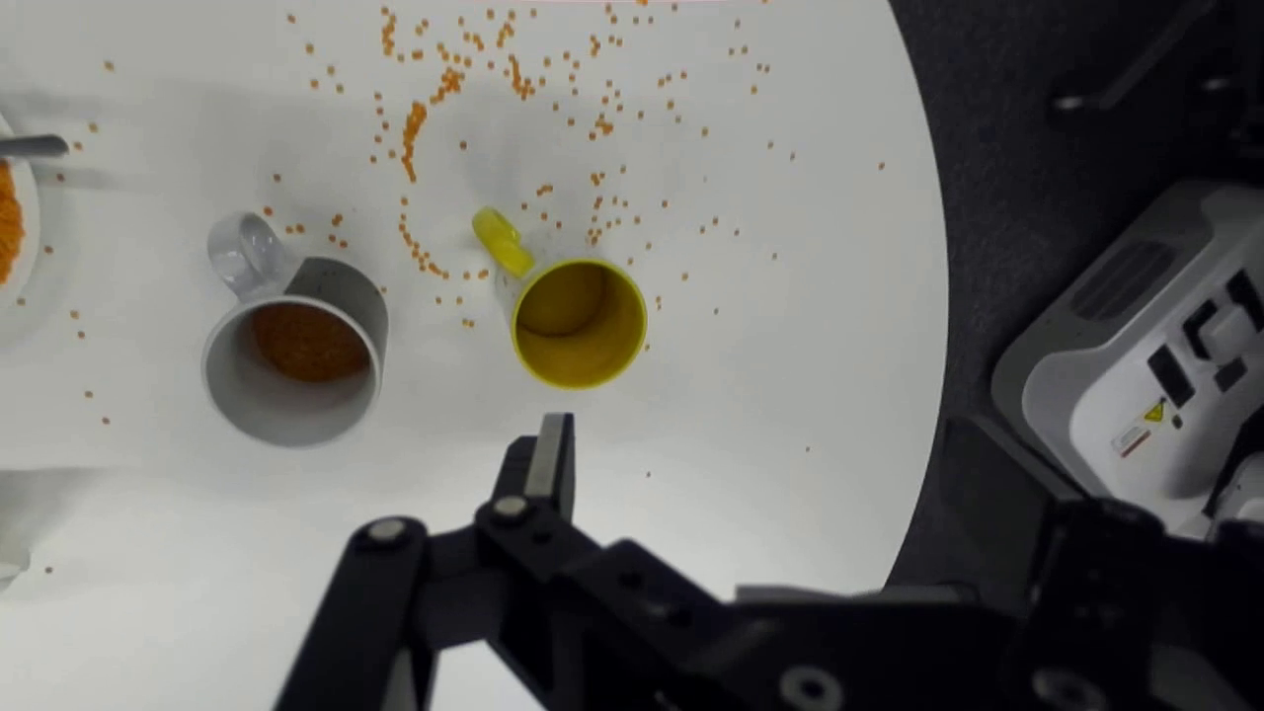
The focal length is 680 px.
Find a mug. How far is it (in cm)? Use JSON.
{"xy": [291, 413], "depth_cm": 40.6}
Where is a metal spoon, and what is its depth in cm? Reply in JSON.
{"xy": [50, 144], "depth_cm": 36.8}
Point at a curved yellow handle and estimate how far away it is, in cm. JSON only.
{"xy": [494, 228], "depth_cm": 39.4}
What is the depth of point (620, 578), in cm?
9.2
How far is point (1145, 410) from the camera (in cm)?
128.5
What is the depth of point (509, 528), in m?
0.110
